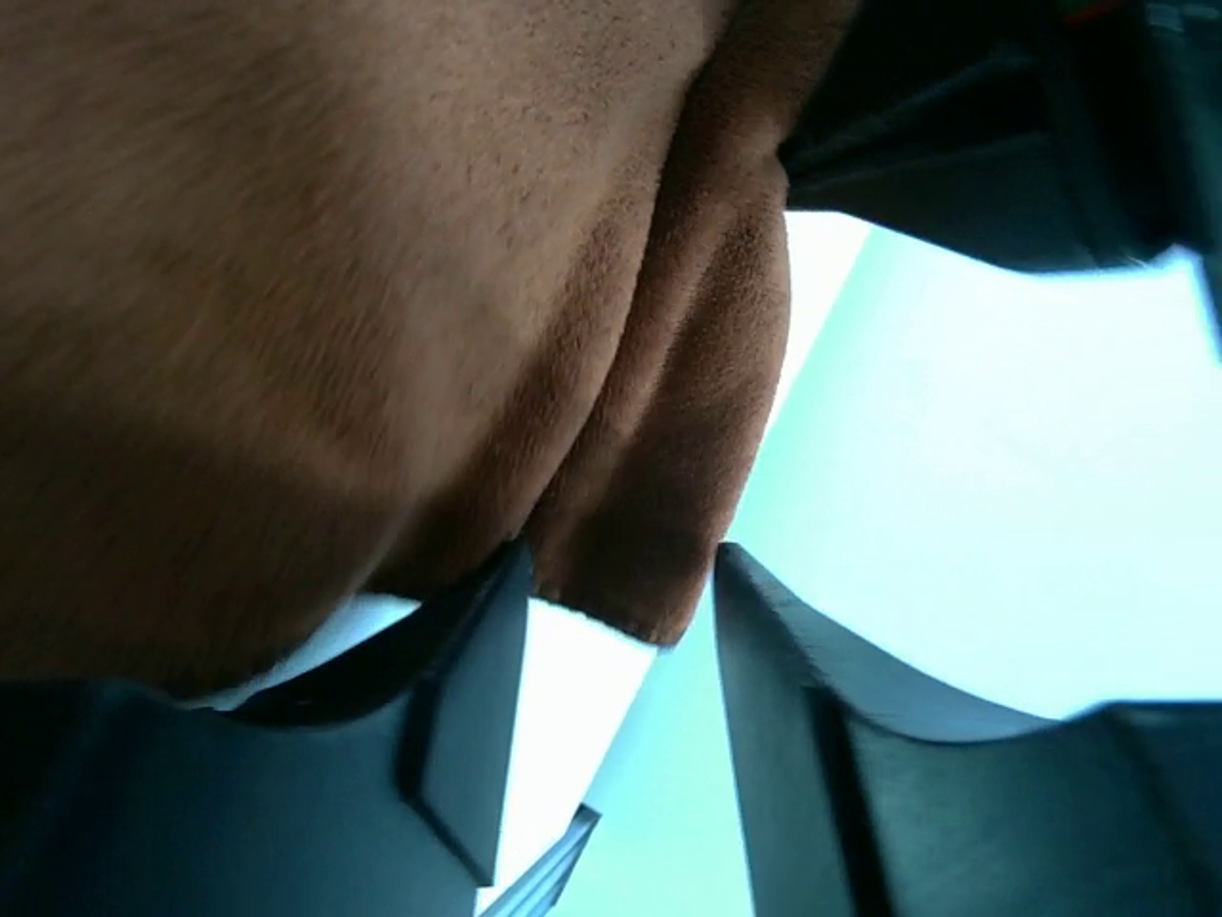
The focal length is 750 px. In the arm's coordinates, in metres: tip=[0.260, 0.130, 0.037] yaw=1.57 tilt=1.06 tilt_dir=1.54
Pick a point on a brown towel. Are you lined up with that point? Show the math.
Brown towel: pixel (384, 287)
Going straight down, the gripper lands at: (534, 519)
Error right in the picture: about -0.022 m
Error up in the picture: about 0.074 m
Picture right, in the arm's axes = (cos(yaw), sin(yaw)) = (cos(1.57), sin(1.57)) = (0.001, 1.000)
Picture up, in the arm's axes = (-sin(yaw), cos(yaw)) = (-1.000, 0.001)
Move = error right * picture right + error up * picture up = -0.022 * (0.001, 1.000) + 0.074 * (-1.000, 0.001) = (-0.074, -0.022) m
New position = tip + move = (0.260, 0.130) + (-0.074, -0.022) = (0.186, 0.108) m
Distance to move = sqrt((-0.074)^2 + (-0.022)^2) = 0.077 m
Lined up (within 0.02 m)? 0.077 >= 0.02, so no
